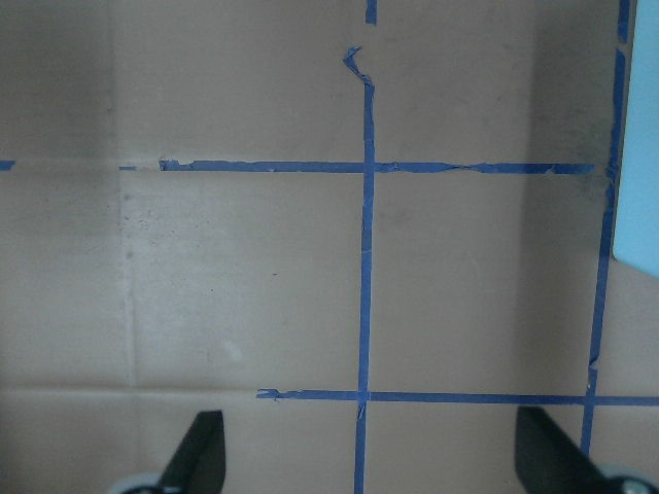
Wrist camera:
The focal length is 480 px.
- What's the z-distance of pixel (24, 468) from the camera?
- Around 530 millimetres
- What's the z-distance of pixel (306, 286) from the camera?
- Around 490 millimetres
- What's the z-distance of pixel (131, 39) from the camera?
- Around 459 millimetres
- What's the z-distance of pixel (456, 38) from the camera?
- Around 451 millimetres
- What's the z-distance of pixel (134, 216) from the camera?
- Around 485 millimetres
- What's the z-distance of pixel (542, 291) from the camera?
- Around 484 millimetres
